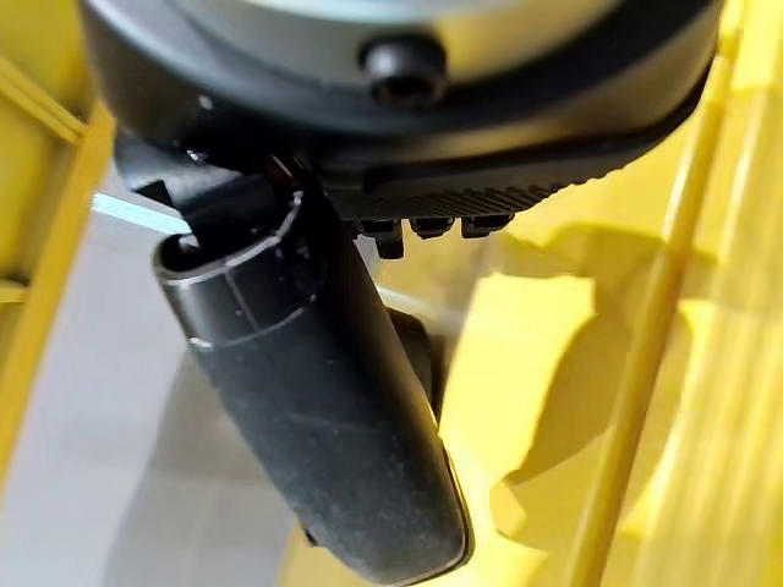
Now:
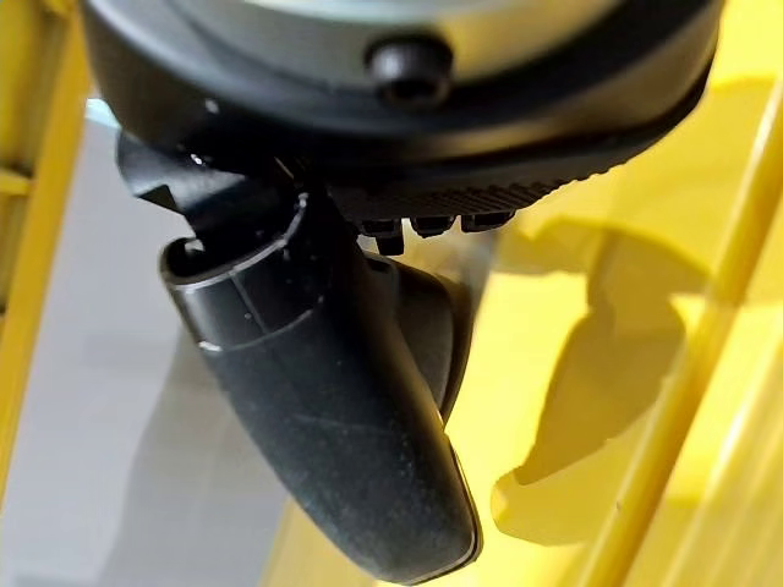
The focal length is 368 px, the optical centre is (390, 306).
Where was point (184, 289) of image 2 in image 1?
on the gripper
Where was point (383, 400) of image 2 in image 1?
on the gripper
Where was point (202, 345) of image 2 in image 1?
on the gripper
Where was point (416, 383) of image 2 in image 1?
on the gripper
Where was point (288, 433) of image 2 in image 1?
on the gripper
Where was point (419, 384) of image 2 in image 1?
on the gripper
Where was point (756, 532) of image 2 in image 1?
out of view
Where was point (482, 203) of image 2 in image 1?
on the gripper
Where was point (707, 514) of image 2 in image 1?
out of view
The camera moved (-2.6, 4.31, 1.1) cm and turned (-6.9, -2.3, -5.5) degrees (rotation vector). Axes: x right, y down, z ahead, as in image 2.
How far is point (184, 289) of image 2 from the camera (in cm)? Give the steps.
Match in image 1: it moves with the camera, so can't triangulate
Estimated depth ≈ 5.4 cm
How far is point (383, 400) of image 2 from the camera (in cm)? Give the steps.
Match in image 1: it moves with the camera, so can't triangulate
Estimated depth ≈ 6.4 cm
